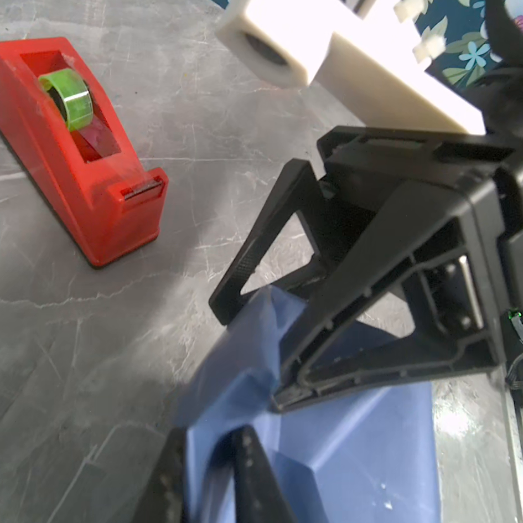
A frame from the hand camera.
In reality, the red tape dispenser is 7.6 cm wide.
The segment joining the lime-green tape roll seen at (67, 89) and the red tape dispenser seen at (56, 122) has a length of 2.2 cm.
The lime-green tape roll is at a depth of 24.8 cm.
